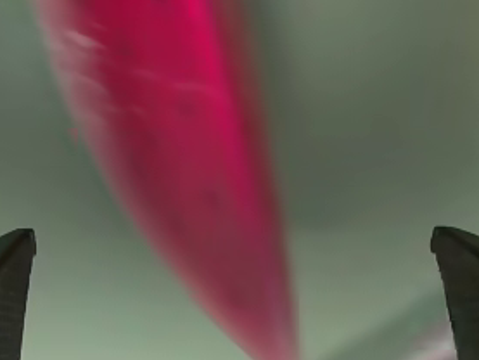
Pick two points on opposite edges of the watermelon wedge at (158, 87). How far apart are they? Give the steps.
Actual size: about 4.8 cm
Opposite edges: (70, 108), (249, 67)
Size in pixels = sqrt((249 - 70)^2 + (108 - 67)^2) = 184 px
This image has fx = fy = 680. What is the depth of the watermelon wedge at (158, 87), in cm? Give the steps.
Distance = focal length * actual size / size in pixels = 680 * 4.8 / 184 = 17.7 cm
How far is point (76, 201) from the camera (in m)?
0.182
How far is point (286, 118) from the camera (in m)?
0.187
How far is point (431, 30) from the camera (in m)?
0.188
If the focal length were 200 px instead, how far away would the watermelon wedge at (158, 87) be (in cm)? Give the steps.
Distance = focal length * actual size / size in pixels = 200 * 4.8 / 184 = 5.2 cm
